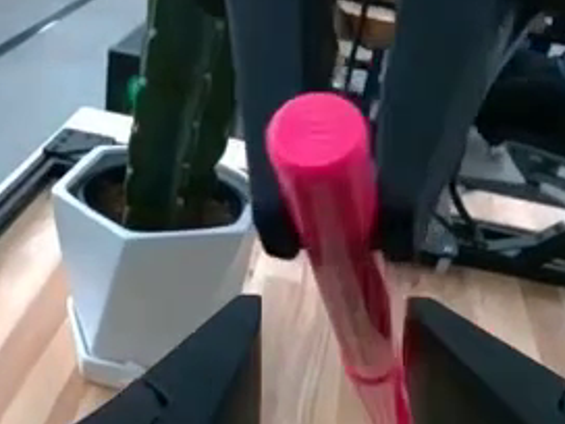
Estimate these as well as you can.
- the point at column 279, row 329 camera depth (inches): 22.5
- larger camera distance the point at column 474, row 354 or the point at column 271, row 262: point at column 271, row 262
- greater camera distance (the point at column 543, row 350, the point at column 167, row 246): point at column 543, row 350
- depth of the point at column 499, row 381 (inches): 2.9
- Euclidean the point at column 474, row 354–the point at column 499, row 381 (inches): 0.3
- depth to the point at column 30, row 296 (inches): 21.7
